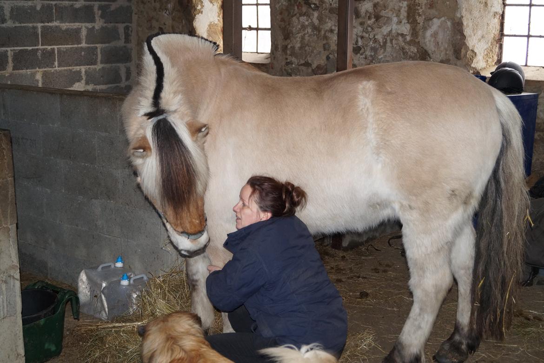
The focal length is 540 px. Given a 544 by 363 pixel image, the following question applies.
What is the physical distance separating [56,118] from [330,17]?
11.4 feet

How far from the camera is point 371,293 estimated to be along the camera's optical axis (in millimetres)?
4172

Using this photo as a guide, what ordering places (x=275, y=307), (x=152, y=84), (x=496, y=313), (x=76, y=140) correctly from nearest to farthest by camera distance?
(x=275, y=307) < (x=152, y=84) < (x=496, y=313) < (x=76, y=140)

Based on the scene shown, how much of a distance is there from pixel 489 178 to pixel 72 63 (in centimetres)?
563

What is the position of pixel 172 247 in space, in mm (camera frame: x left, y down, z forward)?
(677, 448, 3670)

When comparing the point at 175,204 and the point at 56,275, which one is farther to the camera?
the point at 56,275

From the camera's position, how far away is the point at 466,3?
5.47 meters

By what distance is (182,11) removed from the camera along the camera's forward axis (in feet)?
23.7

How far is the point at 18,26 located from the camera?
20.4 feet

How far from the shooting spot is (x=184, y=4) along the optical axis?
23.6 ft

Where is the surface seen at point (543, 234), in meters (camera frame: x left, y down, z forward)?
(-2.11, 0.41, 4.20)

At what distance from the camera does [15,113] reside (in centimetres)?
449

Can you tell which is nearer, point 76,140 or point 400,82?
point 400,82

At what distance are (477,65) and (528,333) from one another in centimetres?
314

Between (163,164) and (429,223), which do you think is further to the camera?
(429,223)

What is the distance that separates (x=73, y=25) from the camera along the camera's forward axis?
22.5ft

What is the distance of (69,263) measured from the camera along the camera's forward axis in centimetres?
442

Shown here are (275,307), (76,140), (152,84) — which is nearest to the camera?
(275,307)

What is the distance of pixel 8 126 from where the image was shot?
180 inches

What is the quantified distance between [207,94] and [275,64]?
4068 mm

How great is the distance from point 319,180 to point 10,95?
298cm

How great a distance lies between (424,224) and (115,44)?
5921 millimetres

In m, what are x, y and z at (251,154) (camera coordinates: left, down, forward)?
(0.11, -0.14, 2.86)
